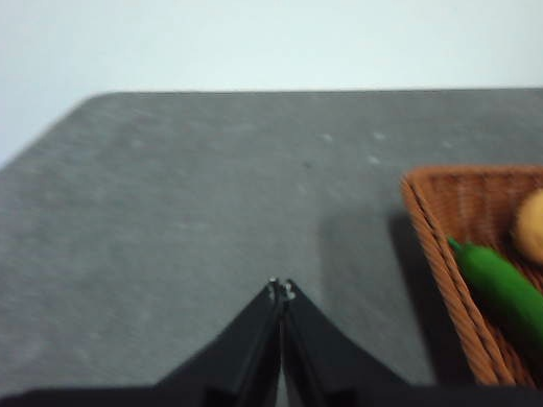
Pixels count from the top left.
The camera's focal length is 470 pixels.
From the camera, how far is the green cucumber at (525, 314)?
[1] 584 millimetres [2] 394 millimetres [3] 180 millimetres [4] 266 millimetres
4
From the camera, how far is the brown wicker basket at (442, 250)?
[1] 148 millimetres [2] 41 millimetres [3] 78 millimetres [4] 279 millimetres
4
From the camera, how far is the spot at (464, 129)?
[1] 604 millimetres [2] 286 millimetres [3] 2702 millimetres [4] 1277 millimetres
1
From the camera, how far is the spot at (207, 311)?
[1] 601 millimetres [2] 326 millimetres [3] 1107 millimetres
2
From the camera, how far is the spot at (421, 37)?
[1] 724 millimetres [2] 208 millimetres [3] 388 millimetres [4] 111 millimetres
1
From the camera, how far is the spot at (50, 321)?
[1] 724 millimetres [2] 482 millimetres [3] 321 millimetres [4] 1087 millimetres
3
